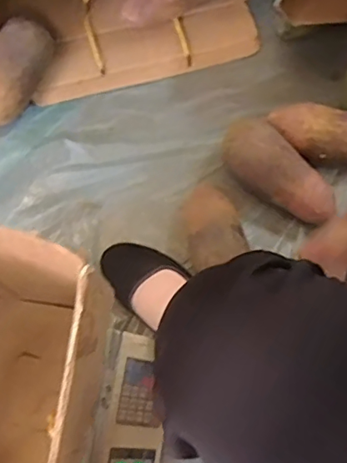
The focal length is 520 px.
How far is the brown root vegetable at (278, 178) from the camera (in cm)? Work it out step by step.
Edges: (229, 127), (323, 222)
True span ≈ 17.5 cm
Apparent span = √((323 − 229)² + (222 − 127)²) = 134 px
Distance from the camera = focal length × true span ÷ apparent span = 520 × 17.5 ÷ 134 = 67.9 cm
